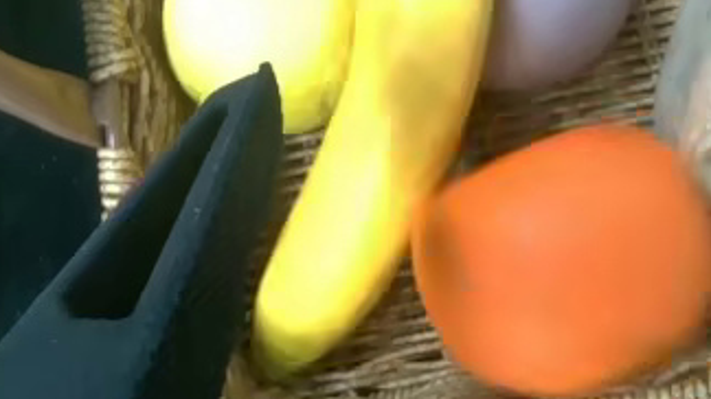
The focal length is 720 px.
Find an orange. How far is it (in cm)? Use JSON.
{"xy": [571, 242], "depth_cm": 16.5}
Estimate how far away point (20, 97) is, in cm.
15.7
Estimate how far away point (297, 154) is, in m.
0.218
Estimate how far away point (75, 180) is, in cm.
24.4
